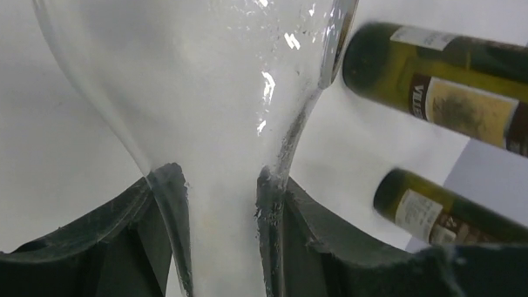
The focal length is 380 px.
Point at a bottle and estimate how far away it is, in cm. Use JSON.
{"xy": [509, 94], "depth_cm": 25.0}
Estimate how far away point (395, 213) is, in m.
0.487
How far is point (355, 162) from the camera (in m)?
0.436
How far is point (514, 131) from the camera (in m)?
0.250
